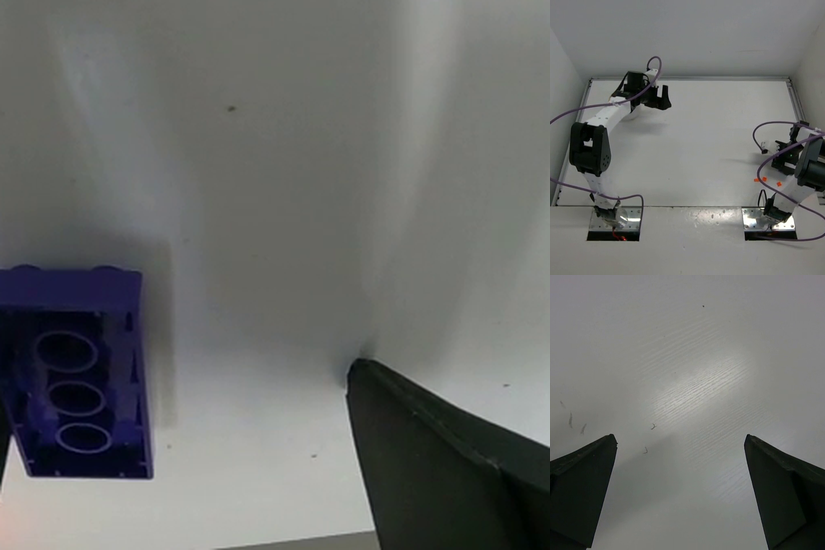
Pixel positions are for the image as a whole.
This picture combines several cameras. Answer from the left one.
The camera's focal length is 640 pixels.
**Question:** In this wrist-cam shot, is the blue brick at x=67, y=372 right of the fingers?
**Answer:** No.

